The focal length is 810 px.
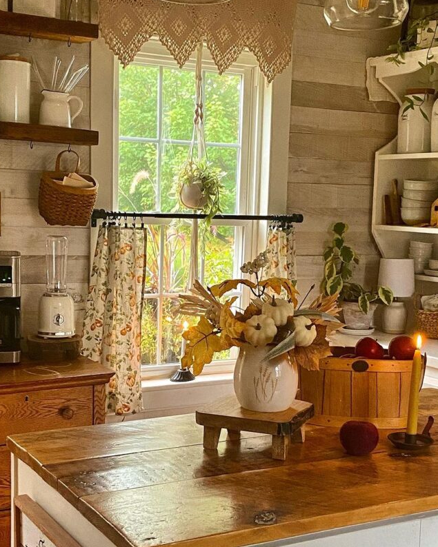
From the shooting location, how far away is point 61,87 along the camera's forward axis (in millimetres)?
3306

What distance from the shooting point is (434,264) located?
4.05 metres

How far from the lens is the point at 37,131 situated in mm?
3125

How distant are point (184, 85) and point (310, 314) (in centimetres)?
215

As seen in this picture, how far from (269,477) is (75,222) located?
185cm

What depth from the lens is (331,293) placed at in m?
4.00

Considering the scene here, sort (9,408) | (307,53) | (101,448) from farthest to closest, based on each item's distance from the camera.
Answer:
(307,53), (9,408), (101,448)

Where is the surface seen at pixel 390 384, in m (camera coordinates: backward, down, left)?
(-2.06, 0.28, -0.44)

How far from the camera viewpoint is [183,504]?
1.50 metres

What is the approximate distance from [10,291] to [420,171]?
2.32 m

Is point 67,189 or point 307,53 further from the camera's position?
point 307,53

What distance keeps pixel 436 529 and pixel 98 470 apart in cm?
70

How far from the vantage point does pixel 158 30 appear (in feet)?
11.4

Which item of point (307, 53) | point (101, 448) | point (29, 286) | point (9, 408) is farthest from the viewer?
point (307, 53)

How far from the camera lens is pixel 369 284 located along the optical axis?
4.24 metres

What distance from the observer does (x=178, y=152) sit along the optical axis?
3.75m

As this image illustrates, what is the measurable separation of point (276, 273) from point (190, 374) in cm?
63

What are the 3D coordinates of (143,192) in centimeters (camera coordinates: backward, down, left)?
(-369, -37, 34)

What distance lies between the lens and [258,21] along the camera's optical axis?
370cm

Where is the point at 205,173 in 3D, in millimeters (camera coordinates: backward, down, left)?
(-3668, -451, 62)

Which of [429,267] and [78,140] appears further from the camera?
[429,267]

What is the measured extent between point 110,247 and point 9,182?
0.50m

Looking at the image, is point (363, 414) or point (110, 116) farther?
point (110, 116)
